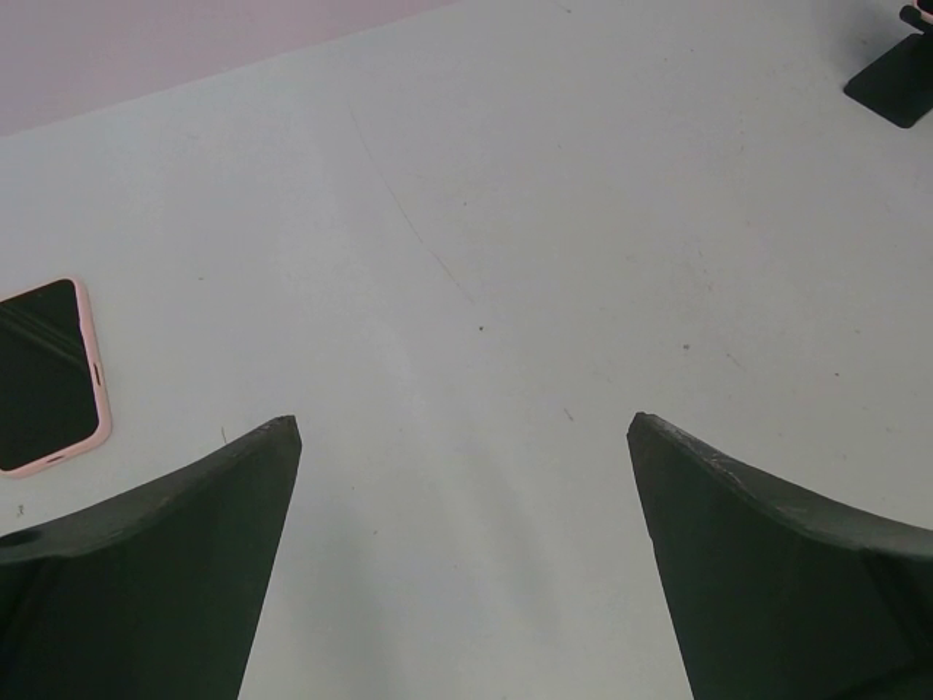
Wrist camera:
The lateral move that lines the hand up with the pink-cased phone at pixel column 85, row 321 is 28.9cm left.
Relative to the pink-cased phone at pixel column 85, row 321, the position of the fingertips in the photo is lower.
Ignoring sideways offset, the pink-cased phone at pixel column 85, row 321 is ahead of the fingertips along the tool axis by 21.0cm.
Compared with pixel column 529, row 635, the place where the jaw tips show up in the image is higher.
